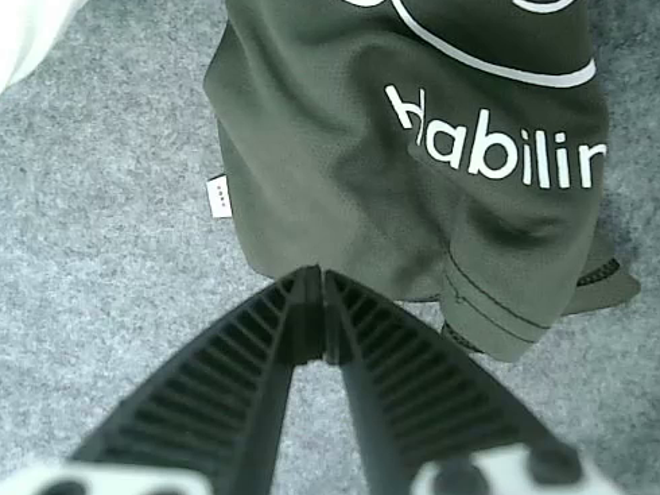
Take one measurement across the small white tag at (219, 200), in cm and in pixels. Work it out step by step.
True size ≈ 1.2 cm
Edge pixels: (216, 179), (222, 217)
Size in the image = √((222 − 216)² + (217 − 179)²) = 38 px
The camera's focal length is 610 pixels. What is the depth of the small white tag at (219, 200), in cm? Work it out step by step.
Depth = focal length × true size / size in the image = 610 × 1.2 / 38 = 19.3 cm
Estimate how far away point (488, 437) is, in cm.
8.3
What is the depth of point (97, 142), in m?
0.186
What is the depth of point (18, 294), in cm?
19.6
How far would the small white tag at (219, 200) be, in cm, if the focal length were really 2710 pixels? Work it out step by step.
Depth = focal length × true size / size in the image = 2710 × 1.2 / 38 = 85.6 cm
